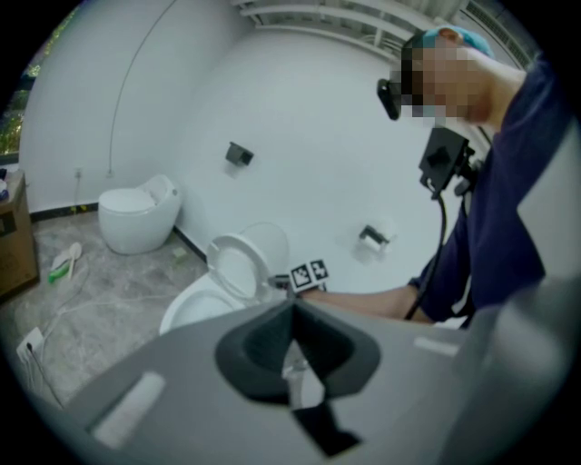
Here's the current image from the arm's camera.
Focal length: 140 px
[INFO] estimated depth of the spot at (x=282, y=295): 108 centimeters
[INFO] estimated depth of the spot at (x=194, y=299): 59 centimeters
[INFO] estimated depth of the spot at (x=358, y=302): 30 centimeters
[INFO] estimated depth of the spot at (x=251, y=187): 97 centimeters
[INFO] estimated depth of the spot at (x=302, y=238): 97 centimeters
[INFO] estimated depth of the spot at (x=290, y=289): 37 centimeters
